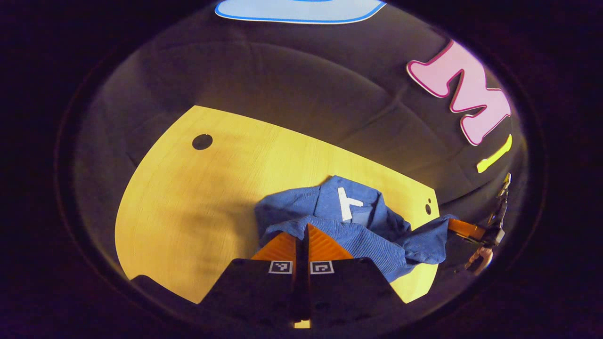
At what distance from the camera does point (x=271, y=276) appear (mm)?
61 mm or so.
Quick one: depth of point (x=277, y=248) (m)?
Roughly 0.099 m from the viewpoint.
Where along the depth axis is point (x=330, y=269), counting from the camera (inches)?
2.6 in from the camera.
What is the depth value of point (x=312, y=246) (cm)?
Somewhere near 9.9 cm.
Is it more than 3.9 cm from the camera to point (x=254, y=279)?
yes
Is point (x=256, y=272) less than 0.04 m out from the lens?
no
